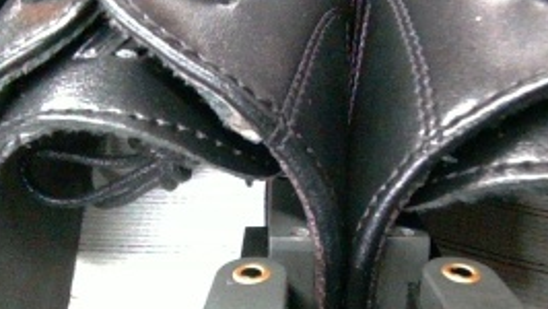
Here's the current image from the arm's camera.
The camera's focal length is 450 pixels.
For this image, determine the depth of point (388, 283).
8.0 centimetres
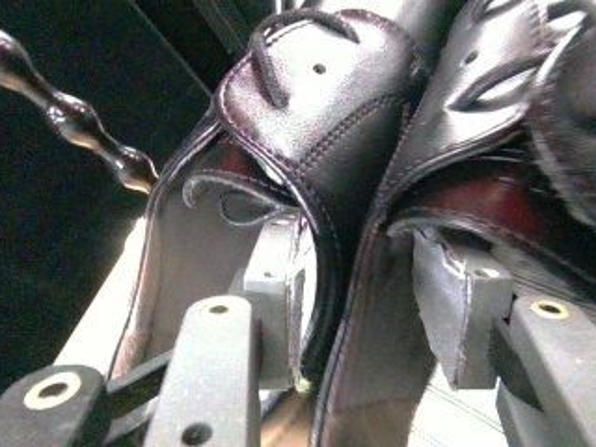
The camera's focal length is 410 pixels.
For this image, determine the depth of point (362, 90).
13.3 centimetres
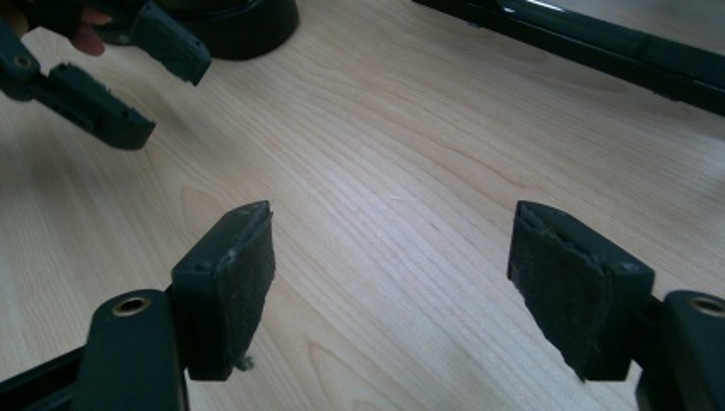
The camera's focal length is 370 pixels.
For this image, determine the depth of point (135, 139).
16.9 centimetres
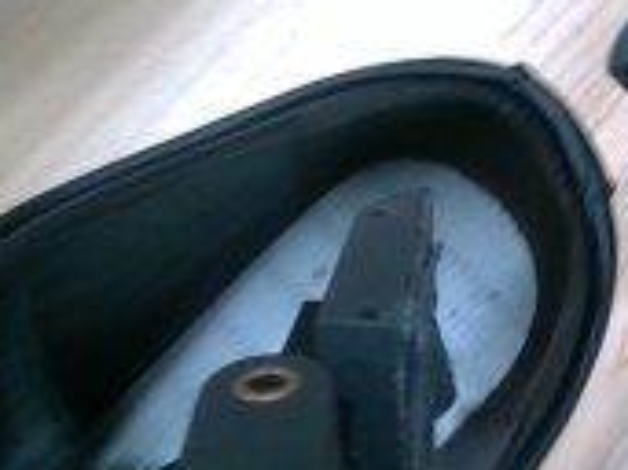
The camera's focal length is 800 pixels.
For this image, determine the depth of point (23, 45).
23.0 centimetres
